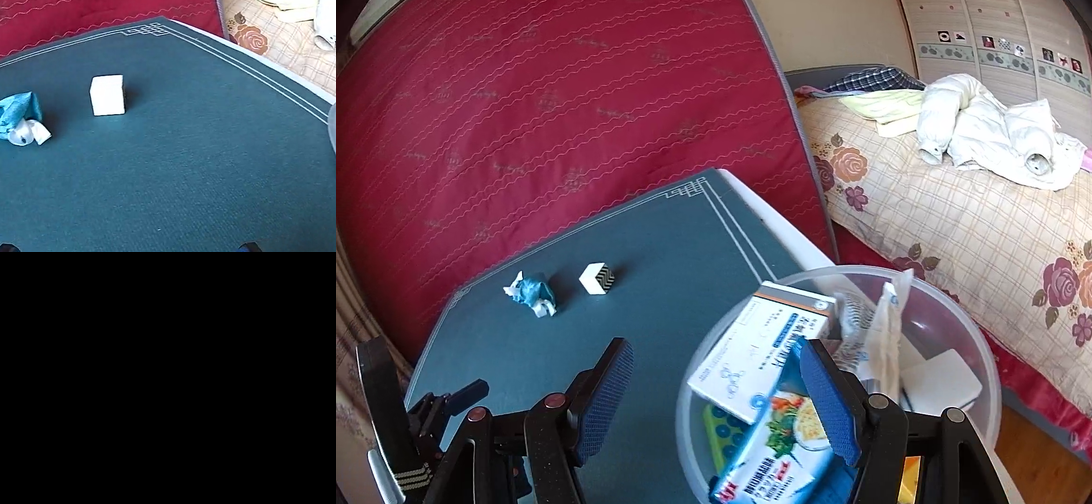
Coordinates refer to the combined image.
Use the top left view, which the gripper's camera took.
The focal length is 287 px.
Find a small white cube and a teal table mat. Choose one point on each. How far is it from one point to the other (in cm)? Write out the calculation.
Small white cube: pixel (108, 94), depth ≈ 27.1 cm
Teal table mat: pixel (128, 193), depth ≈ 21.1 cm
Difference across the image ≈ 9.1 cm
Depth difference = 27.1 - 21.1 = 6.0 cm
Distance = √(difference across the image² + depth difference²) = √(9.1² + 6.0²) = 10.9 cm
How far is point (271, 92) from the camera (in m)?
0.30
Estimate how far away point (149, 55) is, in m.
0.39
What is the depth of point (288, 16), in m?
0.83
